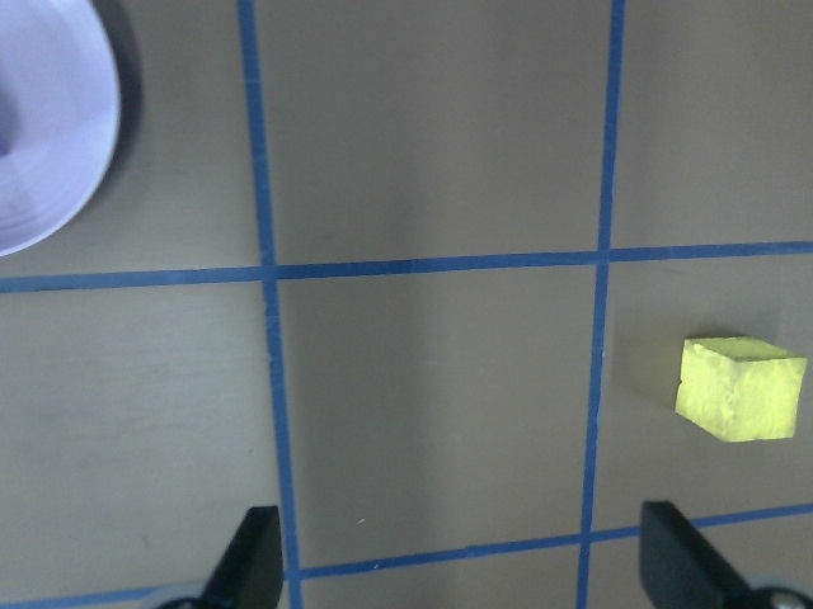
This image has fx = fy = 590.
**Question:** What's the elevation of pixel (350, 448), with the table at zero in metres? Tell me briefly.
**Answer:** It's 0.00 m up.

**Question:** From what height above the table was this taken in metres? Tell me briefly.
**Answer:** The camera is at 0.40 m.

